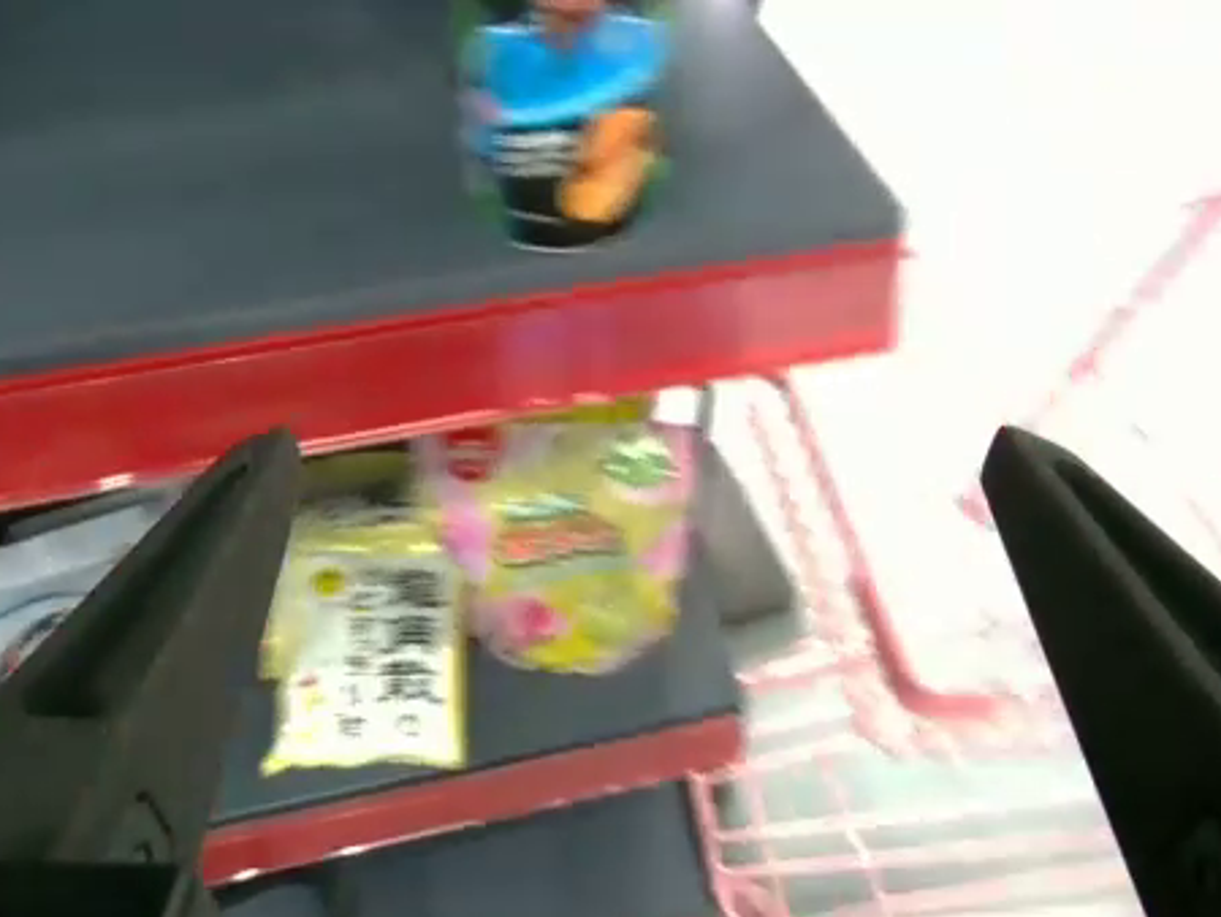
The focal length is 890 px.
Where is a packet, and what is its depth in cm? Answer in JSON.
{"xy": [557, 492], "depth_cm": 55.2}
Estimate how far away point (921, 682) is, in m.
0.441
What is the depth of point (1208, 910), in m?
0.080
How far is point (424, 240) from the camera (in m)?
0.290
